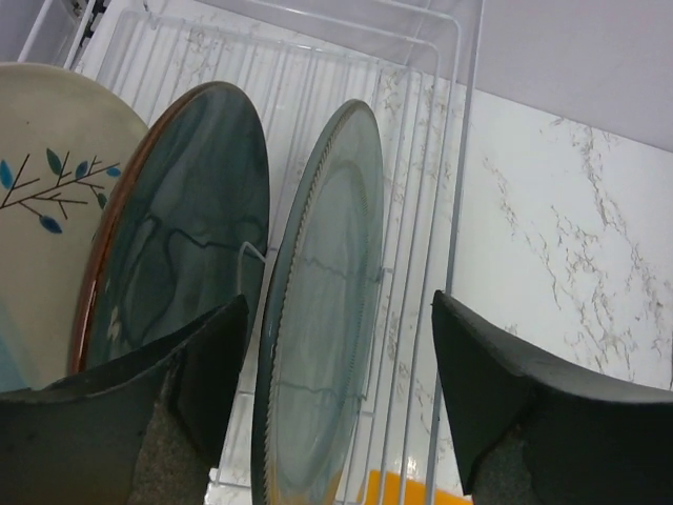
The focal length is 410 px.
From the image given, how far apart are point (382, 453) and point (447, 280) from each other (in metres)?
0.148

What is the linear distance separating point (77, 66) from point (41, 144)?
23.2cm

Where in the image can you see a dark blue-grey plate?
(180, 242)

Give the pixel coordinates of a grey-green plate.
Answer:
[321,316]

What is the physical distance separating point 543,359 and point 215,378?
6.6 centimetres

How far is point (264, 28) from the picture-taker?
393mm

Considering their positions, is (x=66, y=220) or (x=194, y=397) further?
(x=66, y=220)

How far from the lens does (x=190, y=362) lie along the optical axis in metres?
0.087

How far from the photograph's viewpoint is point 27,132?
180mm

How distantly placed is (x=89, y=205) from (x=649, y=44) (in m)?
0.408

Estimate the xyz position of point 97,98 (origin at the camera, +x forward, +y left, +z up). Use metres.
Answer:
(0.212, 0.128, 0.081)

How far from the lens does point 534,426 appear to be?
0.049 metres

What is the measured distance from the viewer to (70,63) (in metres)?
0.363

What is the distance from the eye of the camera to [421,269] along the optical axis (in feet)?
1.170

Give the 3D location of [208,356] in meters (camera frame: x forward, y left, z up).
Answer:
(0.090, 0.029, -0.022)

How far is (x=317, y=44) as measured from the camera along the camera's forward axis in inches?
15.59

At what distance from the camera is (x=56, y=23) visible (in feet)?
1.201

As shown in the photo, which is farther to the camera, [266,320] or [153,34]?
[153,34]

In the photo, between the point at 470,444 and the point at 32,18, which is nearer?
the point at 470,444
